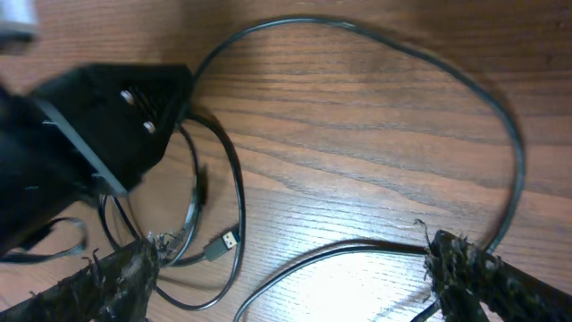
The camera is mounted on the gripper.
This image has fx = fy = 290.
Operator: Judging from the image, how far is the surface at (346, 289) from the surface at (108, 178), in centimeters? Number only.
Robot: 18
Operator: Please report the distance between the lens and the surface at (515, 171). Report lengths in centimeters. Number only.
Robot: 17
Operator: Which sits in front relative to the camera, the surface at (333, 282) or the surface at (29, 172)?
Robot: surface at (29, 172)
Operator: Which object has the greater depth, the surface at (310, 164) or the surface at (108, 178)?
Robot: surface at (310, 164)
